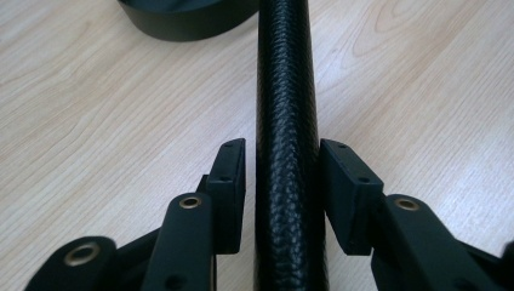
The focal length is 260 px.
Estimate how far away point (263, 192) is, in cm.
9.0
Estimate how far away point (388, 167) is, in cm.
16.6
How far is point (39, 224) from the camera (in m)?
0.181
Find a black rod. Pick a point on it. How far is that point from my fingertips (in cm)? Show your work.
Where the fingertips would meet: pixel (279, 163), depth ≈ 11.4 cm
Black rod: pixel (290, 218), depth ≈ 8.3 cm
Forward = object depth − fingertip depth = 8.3 − 11.4 = -3.1 cm
Right of the fingertips ≈ 0.1 cm
Down from the fingertips ≈ 1.6 cm
Straight-line distance = √(forward² + right² + down²) = √((-3.1)² + 0.1² + 1.6²) = 3.5 cm
